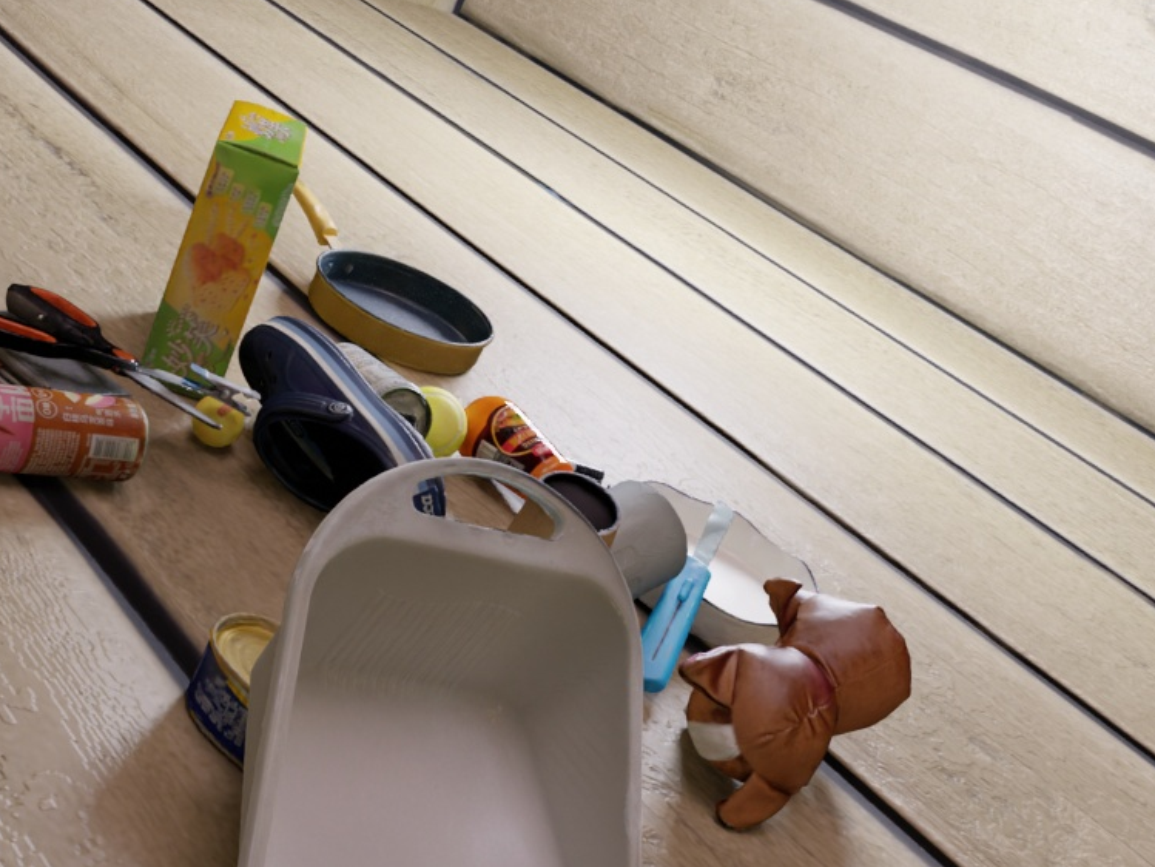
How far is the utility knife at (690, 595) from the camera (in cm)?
108.3
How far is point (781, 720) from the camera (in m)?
0.91
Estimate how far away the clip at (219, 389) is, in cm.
101.8
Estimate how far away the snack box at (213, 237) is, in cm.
116.2
